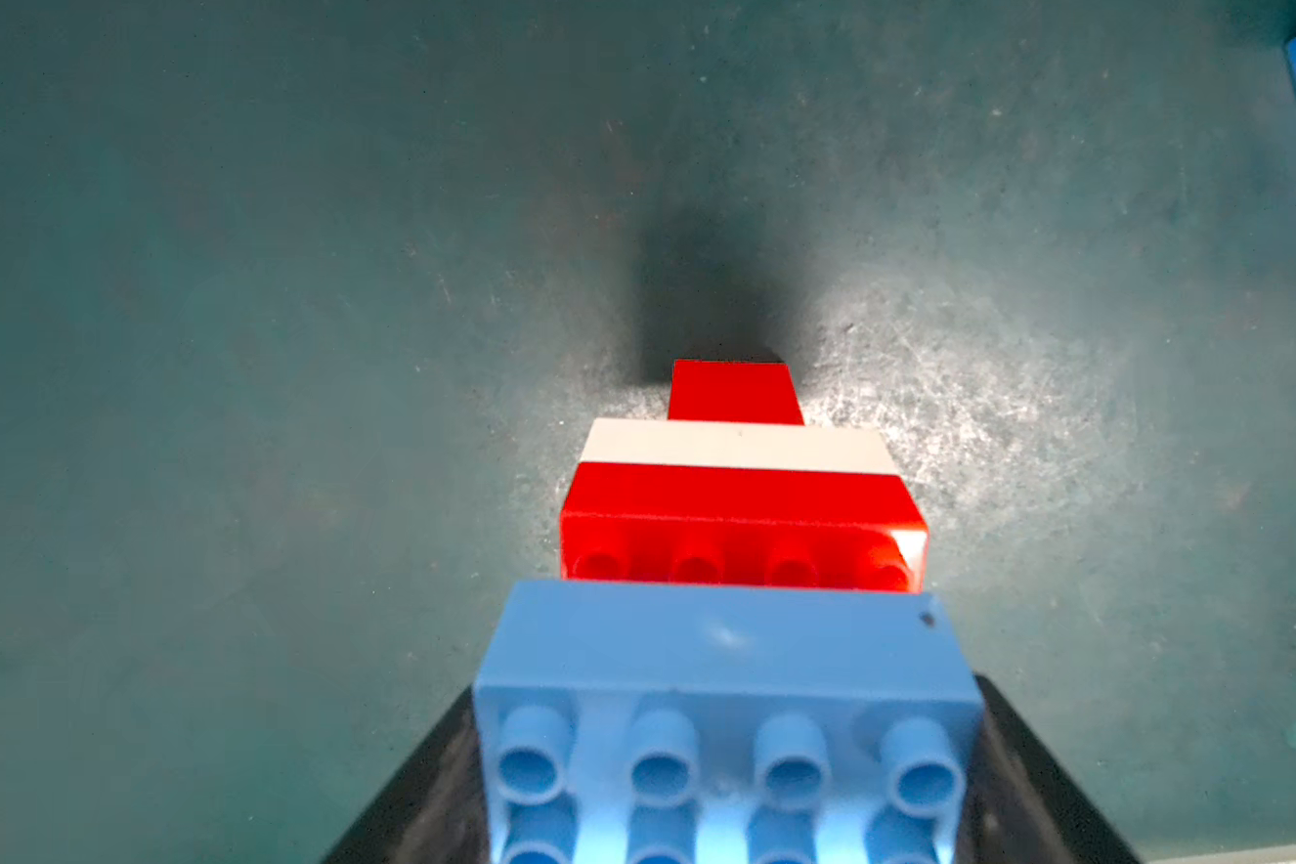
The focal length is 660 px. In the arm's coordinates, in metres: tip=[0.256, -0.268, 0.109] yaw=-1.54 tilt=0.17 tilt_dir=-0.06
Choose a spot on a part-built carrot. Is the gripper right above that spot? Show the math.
Part-built carrot: pixel (739, 503)
Going straight down, the gripper lands at: (718, 734)
Offset right in the picture ~ 0.004 m
Offset up in the picture ~ 0.027 m
Picture right, in the arm's axes = (cos(yaw), sin(yaw)) = (cos(-1.54), sin(-1.54)) = (0.031, -1.000)
Picture up, in the arm's axes = (-sin(yaw), cos(yaw)) = (1.000, 0.031)
Move = offset right * picture right + offset up * picture up = 0.004 * (0.031, -1.000) + 0.027 * (1.000, 0.031) = (0.027, -0.003) m
Goal = tip + move = (0.256, -0.268) + (0.027, -0.003) = (0.283, -0.271) m
Length of the move = sqrt(0.027**2 + (-0.003)**2) = 0.027 m
Lined up (within 0.02 m)? 0.027 >= 0.02, so no
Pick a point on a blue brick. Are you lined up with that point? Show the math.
Blue brick: pixel (720, 653)
Going straight down, the gripper lands at: (718, 734)
Offset right in the picture ~ 0.000 m
Offset up in the picture ~ 0.022 m
Picture right, in the arm's axes = (cos(yaw), sin(yaw)) = (cos(-1.54), sin(-1.54)) = (0.031, -1.000)
Picture up, in the arm's axes = (-sin(yaw), cos(yaw)) = (1.000, 0.031)
Move = offset right * picture right + offset up * picture up = 0.000 * (0.031, -1.000) + 0.022 * (1.000, 0.031) = (0.022, 0.001) m
Goal = tip + move = (0.256, -0.268) + (0.022, 0.001) = (0.278, -0.267) m
Length of the move = sqrt(0.022**2 + 0.001**2) = 0.022 m
Lined up (within 0.02 m)? 0.022 >= 0.02, so no
